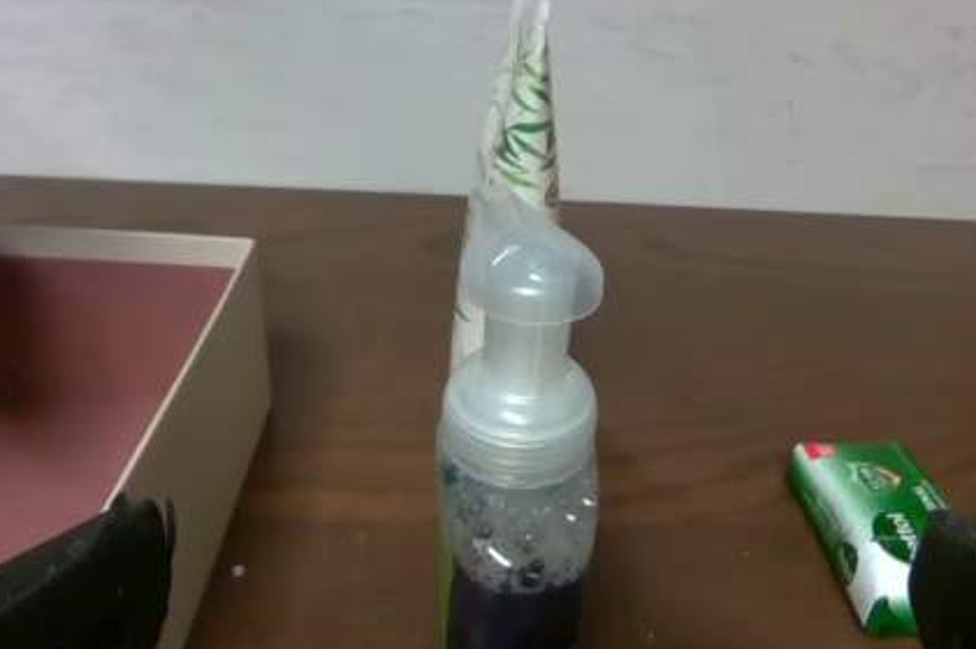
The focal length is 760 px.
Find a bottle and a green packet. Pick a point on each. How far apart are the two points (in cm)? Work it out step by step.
Bottle: pixel (515, 432), depth ≈ 18.4 cm
Green packet: pixel (865, 492), depth ≈ 31.7 cm
Difference across the image ≈ 15.3 cm
Depth difference = 31.7 − 18.4 = 13.3 cm
Total distance = √(difference across the image² + depth difference²) = √(15.3² + 13.3²) = 20.3 cm
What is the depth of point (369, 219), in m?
0.56
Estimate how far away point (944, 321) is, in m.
0.51
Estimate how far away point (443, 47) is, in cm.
55.1
